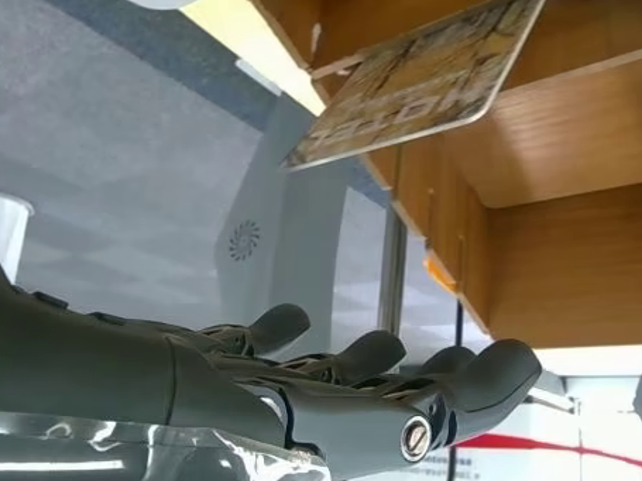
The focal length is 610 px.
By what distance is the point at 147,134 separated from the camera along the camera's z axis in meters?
2.110

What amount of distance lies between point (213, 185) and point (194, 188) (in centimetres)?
11.0

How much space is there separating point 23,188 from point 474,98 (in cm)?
292.3

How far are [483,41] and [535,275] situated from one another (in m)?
0.136

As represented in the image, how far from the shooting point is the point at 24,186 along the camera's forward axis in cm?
268.4

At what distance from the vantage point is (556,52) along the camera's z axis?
0.518 ft

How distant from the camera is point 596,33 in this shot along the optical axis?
15.2 centimetres

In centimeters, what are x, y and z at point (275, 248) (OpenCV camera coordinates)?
(-9.4, 1.7, 130.1)

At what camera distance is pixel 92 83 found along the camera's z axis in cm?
184.3

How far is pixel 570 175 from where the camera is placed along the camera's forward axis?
0.239 meters

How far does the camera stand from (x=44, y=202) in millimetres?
2827

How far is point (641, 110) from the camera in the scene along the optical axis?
0.206 metres

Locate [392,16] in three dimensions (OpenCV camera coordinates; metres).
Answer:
(0.021, -0.064, 0.170)

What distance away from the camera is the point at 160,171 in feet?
7.801

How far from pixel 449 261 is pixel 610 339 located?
65 millimetres

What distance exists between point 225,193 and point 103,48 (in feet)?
3.015

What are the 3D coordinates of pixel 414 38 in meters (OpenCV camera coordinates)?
(0.026, -0.056, 0.165)

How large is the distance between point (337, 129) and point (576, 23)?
7.3 centimetres
